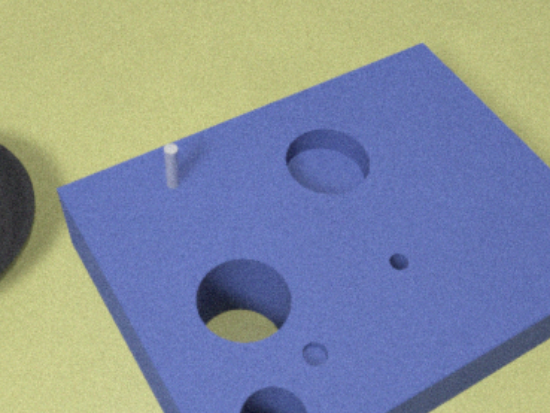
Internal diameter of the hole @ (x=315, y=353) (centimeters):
0.9 cm
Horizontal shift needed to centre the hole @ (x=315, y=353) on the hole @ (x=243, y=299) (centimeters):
3.3 cm
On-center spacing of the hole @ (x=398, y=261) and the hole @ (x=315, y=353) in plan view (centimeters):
5.1 cm
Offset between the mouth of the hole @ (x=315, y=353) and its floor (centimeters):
0.4 cm
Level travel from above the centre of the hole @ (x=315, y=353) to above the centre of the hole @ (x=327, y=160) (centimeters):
8.8 cm
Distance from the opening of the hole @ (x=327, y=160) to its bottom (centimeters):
1.3 cm
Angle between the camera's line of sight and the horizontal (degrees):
53 deg
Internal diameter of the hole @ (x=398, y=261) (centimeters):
0.7 cm
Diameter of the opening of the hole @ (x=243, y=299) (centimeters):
3.5 cm
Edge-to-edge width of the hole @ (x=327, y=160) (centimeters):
3.5 cm
